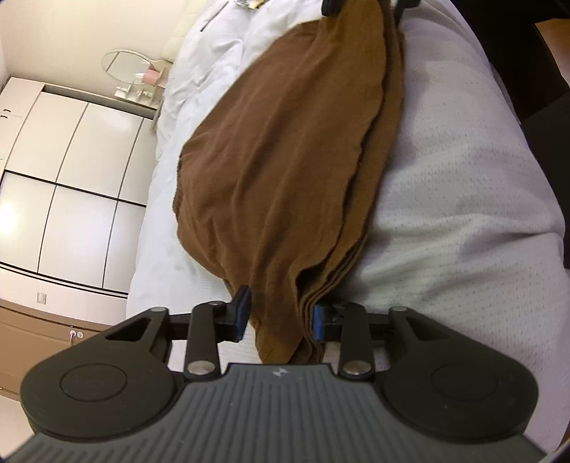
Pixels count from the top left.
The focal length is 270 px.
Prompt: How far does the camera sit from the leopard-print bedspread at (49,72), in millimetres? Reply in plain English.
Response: I can't tell, because I don't see any leopard-print bedspread.

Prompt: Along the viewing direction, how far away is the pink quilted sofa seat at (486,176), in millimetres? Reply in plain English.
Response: The camera can't see the pink quilted sofa seat from here.

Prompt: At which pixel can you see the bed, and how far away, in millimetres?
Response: (456,185), 91 mm

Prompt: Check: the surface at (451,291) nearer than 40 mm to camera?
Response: no

